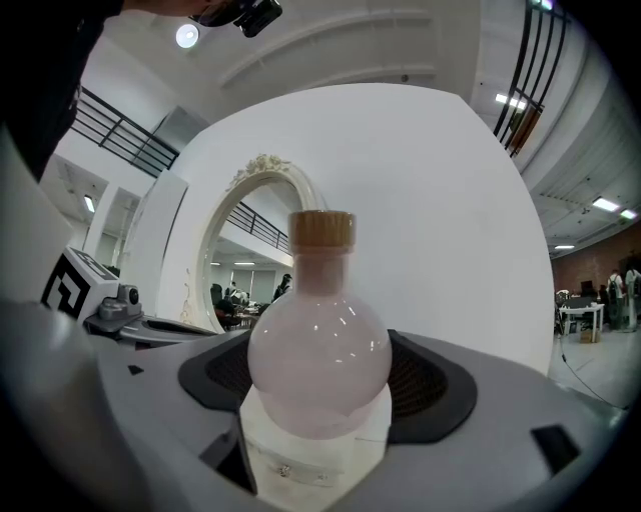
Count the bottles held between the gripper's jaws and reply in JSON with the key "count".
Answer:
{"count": 1}
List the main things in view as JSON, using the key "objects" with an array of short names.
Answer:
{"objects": ["bottle", "mirror", "gripper", "black and white marker cube", "railing", "ceiling lights", "white table", "people"]}
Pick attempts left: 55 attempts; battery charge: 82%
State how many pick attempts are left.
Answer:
55 attempts
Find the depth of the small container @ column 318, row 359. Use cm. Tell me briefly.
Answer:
5.1 centimetres, roughly.
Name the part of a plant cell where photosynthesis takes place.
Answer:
The chloroplast
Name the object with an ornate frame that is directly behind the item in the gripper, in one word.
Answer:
Mirror
